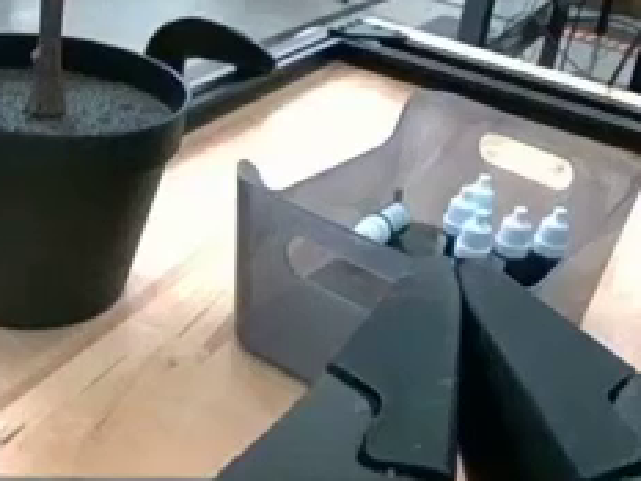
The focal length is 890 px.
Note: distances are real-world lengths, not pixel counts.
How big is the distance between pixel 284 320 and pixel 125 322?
79 millimetres

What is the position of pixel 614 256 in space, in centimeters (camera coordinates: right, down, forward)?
(18.4, 1.0, 54.8)

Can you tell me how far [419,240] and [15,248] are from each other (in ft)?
0.757

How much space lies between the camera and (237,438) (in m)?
0.358

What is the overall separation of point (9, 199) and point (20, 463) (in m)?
0.097

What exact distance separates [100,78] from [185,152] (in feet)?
0.485

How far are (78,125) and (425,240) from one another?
0.699 ft

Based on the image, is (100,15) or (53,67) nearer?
(53,67)

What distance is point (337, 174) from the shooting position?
1.519 ft

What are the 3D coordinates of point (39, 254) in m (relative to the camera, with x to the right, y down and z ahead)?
(-0.112, 0.005, 0.370)

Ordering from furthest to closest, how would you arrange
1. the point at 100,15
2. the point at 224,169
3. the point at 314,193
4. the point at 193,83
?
the point at 100,15 > the point at 193,83 > the point at 224,169 > the point at 314,193

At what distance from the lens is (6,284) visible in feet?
1.244

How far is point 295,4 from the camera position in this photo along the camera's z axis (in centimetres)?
345.9

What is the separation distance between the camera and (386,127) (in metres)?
0.674

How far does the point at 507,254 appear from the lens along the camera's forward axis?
460mm

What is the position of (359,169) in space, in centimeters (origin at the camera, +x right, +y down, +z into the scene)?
(2.2, -3.9, 48.1)

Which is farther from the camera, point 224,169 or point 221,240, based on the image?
point 224,169

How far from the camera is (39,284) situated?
38.2 cm

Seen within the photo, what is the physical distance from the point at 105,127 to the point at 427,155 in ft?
0.663

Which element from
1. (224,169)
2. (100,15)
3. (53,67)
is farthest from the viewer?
(100,15)

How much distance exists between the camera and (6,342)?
1.264 feet

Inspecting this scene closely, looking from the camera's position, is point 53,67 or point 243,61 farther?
point 243,61

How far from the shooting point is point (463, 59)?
0.811m
